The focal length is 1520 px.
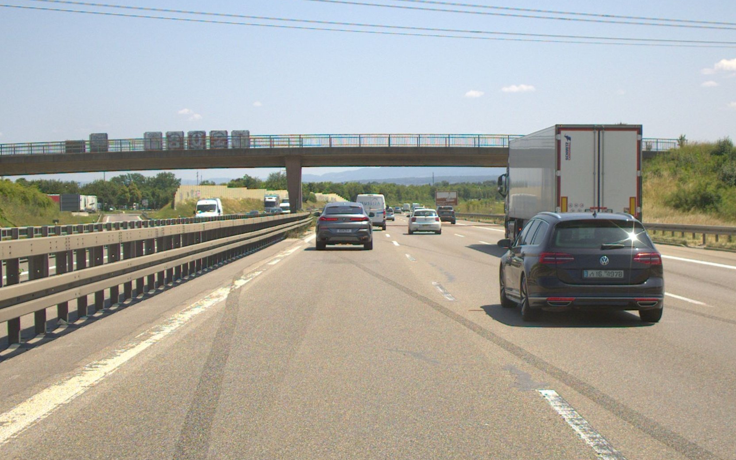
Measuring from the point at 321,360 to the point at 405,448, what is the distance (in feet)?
17.2

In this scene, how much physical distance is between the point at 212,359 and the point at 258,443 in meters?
5.12

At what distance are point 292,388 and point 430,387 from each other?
1.14 m

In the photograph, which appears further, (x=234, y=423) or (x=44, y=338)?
(x=44, y=338)

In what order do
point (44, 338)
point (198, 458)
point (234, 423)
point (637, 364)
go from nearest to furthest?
point (198, 458), point (234, 423), point (637, 364), point (44, 338)

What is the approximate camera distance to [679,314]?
688 inches

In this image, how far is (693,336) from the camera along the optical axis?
57.4 feet

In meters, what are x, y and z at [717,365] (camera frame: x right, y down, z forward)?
(3.31, 1.28, 14.38)

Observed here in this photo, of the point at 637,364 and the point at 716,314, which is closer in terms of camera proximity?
the point at 637,364

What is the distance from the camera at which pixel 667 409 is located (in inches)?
445

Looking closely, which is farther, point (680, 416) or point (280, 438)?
point (680, 416)

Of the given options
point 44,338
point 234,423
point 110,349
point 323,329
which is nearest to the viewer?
point 234,423

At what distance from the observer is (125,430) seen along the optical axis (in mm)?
10090

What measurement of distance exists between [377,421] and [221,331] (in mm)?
7562

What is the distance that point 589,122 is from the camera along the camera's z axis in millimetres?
44118

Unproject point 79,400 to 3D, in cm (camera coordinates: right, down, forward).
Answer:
(-221, 129, 1162)

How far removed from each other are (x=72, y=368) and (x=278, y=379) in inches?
78.3

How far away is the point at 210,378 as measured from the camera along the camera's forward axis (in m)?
13.1

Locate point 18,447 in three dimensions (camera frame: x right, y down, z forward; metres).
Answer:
(-2.17, 1.34, 9.42)

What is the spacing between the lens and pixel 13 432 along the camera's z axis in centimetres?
1002

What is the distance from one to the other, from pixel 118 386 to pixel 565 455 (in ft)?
15.1

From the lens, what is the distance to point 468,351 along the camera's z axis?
51.0 ft

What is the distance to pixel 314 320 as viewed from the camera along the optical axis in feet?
64.0
